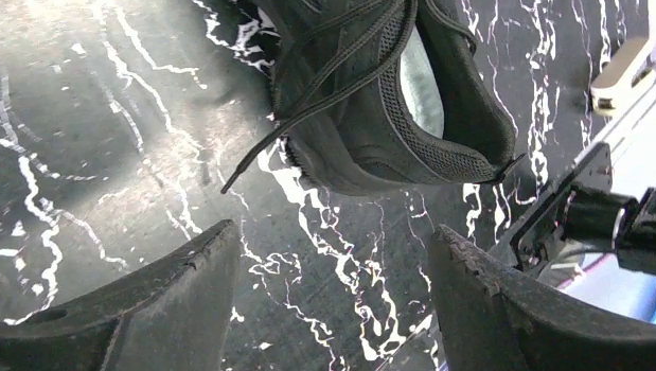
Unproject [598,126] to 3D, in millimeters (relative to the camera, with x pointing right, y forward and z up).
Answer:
(315, 520, 69)

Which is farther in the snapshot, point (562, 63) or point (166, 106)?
point (562, 63)

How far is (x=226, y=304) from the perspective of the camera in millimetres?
132

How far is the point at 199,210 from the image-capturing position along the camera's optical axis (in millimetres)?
250

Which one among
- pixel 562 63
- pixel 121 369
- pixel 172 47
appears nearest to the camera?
pixel 121 369

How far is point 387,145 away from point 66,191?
0.150 metres

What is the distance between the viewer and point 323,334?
0.325 metres

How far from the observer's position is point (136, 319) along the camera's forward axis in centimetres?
7.5

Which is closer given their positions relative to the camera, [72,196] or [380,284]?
[72,196]

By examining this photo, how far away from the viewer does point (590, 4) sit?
45.8 cm

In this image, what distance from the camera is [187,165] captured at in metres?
0.242

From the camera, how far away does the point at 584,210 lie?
1.537 ft

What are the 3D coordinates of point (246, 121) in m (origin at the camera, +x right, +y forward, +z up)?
(-0.045, 0.257, 0.036)

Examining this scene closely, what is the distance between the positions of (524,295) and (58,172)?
202mm

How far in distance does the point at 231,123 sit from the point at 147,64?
0.052 metres

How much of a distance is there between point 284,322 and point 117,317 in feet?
0.789

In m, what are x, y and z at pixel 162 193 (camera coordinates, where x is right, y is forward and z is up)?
(-0.084, 0.236, -0.004)

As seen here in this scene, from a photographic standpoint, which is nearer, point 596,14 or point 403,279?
point 403,279

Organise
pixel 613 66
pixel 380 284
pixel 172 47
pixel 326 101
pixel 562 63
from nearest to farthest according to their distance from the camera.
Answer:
1. pixel 326 101
2. pixel 172 47
3. pixel 380 284
4. pixel 562 63
5. pixel 613 66

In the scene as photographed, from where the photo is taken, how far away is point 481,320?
9.4 cm

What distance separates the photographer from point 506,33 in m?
0.381

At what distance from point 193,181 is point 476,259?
176mm

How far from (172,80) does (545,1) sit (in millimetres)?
350
